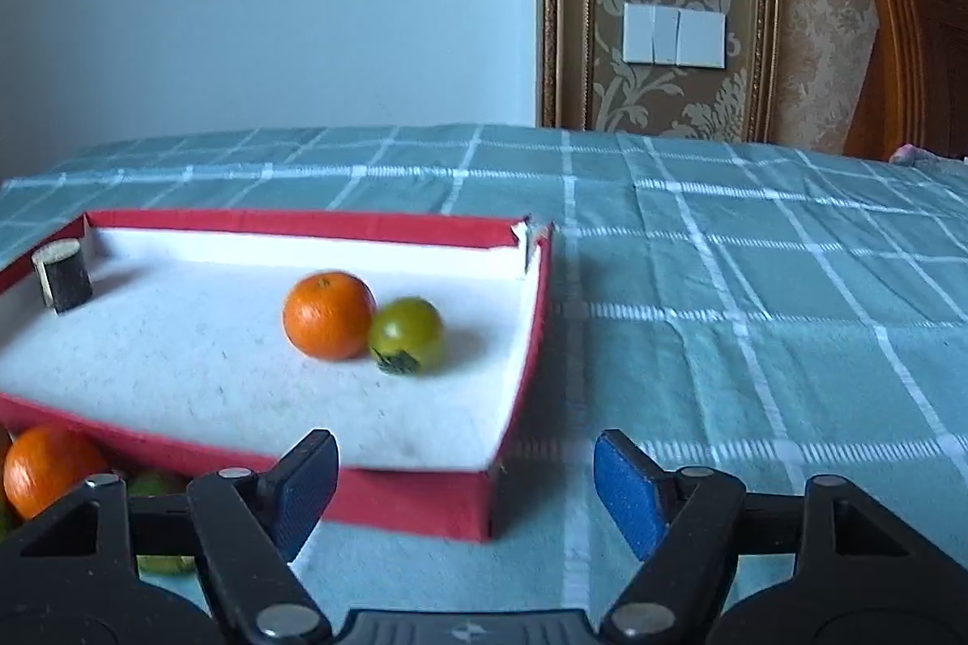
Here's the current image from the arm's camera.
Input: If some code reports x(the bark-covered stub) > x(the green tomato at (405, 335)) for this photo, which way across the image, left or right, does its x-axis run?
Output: Left
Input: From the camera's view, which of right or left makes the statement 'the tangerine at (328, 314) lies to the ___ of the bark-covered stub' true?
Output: Right
